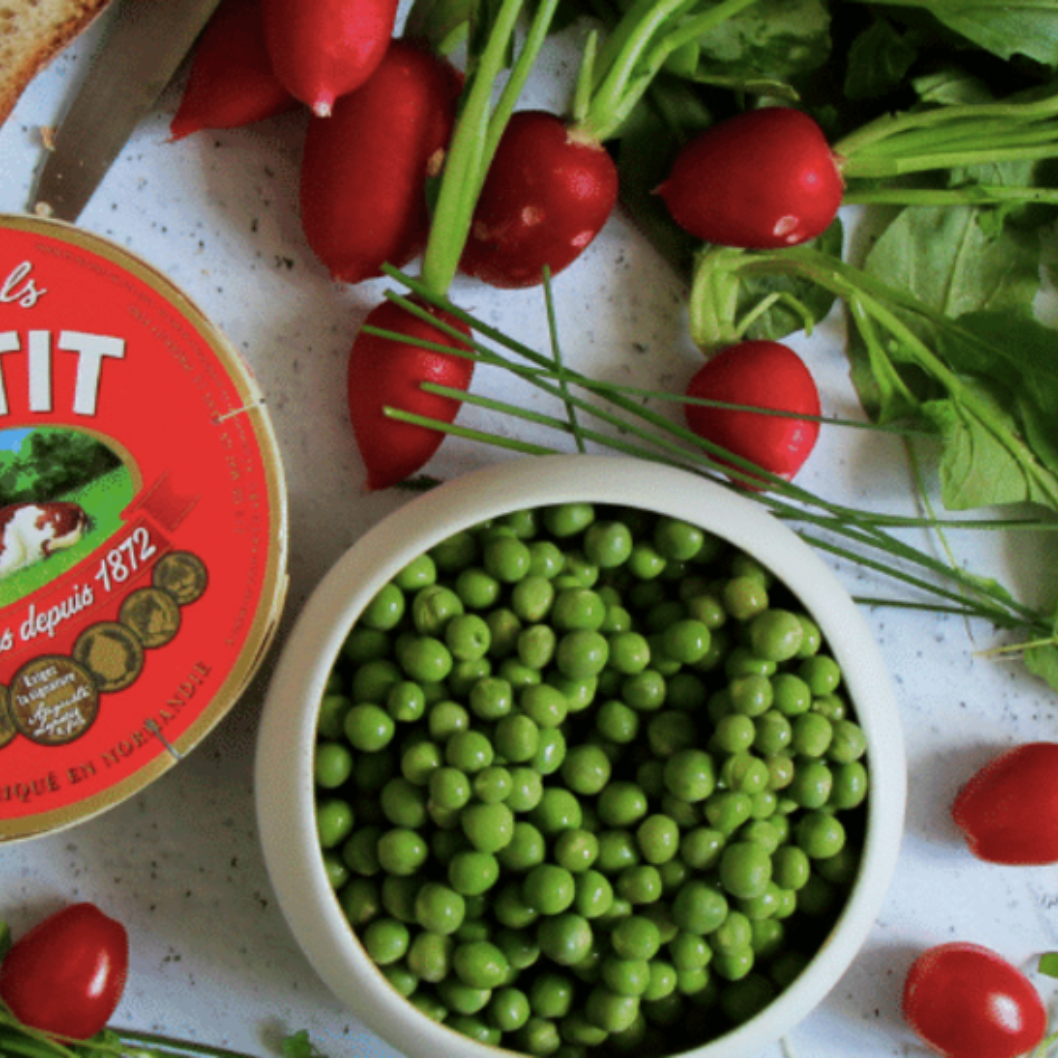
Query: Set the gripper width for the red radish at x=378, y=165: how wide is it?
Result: About 24 mm, judging by the image.
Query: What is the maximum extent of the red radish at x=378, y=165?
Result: It's about 43 mm long.
